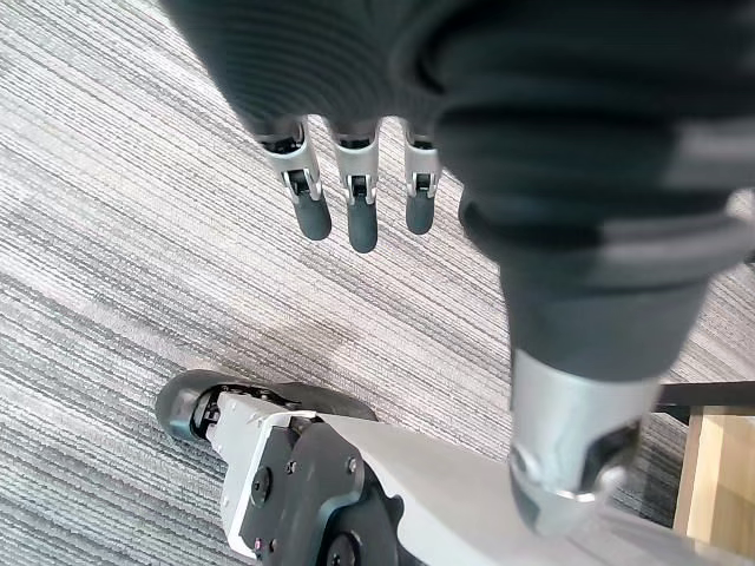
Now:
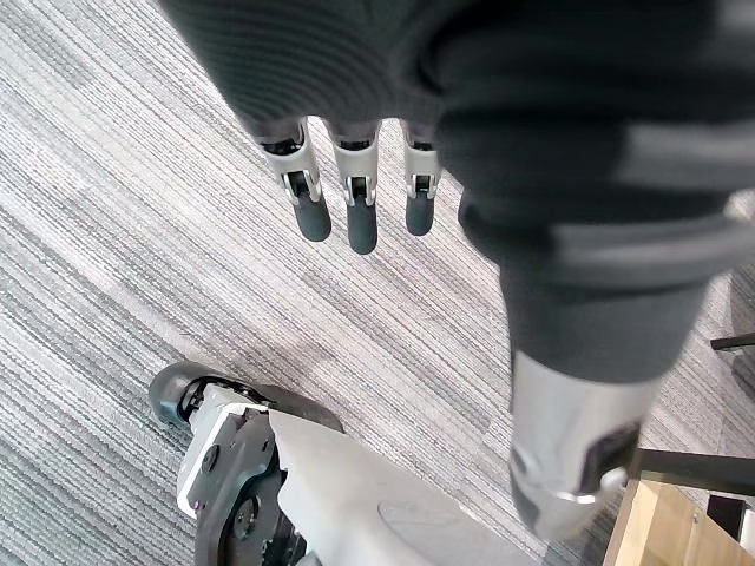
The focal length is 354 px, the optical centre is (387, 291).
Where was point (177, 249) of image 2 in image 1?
[151, 249]
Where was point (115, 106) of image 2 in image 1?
[42, 94]
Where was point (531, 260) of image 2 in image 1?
on the gripper
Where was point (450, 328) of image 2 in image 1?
[470, 287]
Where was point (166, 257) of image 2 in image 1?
[141, 261]
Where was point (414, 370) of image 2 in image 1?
[441, 340]
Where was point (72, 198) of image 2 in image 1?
[17, 211]
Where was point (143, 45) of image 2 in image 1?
[60, 16]
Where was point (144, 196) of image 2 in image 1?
[99, 194]
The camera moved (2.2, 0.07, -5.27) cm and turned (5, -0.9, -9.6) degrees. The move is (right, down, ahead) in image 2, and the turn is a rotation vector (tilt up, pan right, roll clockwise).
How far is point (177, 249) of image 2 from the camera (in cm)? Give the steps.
Match in image 1: (151, 249)
Lens distortion: small
Corrected for the turn = (151, 249) rotated by (-5, 0.9, 9.6) degrees = (169, 243)
Shift in x = 169 - 177 = -8 px, too small to triangulate
Depth by eye ~ 44.1 cm
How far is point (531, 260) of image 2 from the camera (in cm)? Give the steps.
Match in image 1: it moves with the camera, so can't triangulate
Depth by eye ~ 4.7 cm
